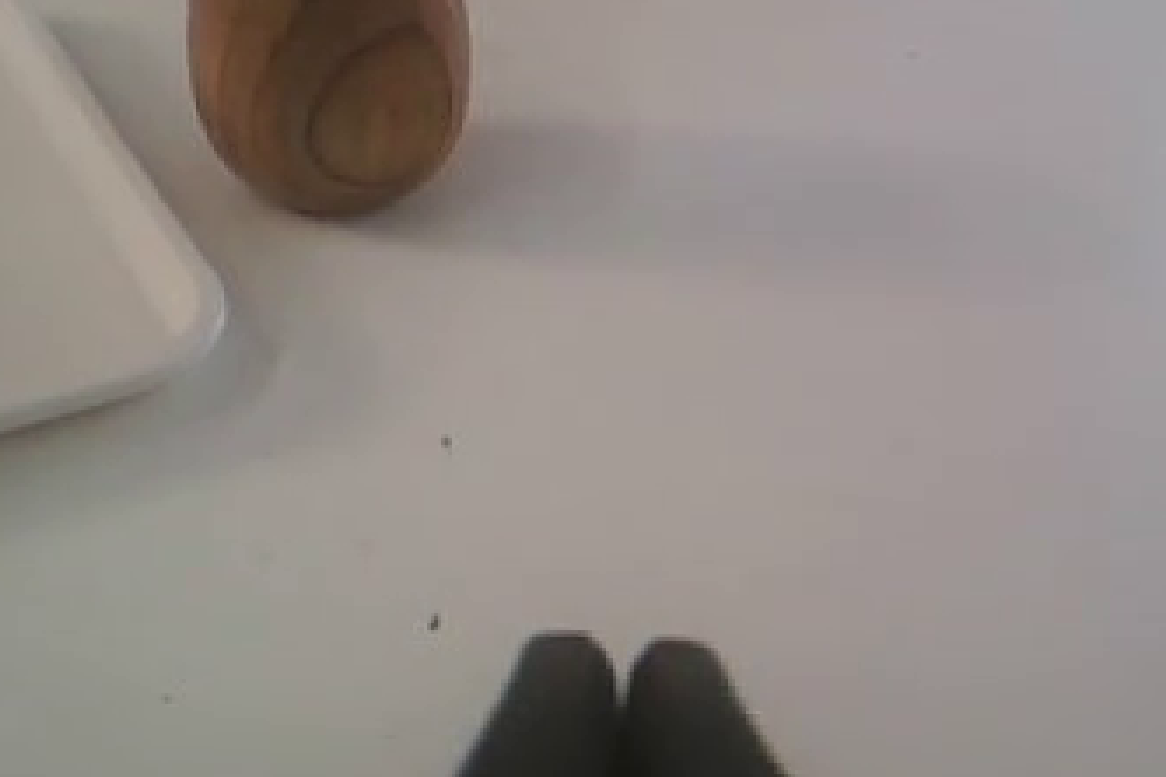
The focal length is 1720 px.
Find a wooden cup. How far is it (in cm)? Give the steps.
Position in the image: (330, 40)
Opposite edges: (187, 42), (467, 42)
Size in the image = 467 - 187 = 280 px
True size ~ 7.8 cm
Distance from the camera = focal length * true size / size in the image = 1720 * 7.8 / 280 = 47.9 cm
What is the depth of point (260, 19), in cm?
46.3
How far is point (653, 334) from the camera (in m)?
0.45
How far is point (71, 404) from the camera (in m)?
0.41
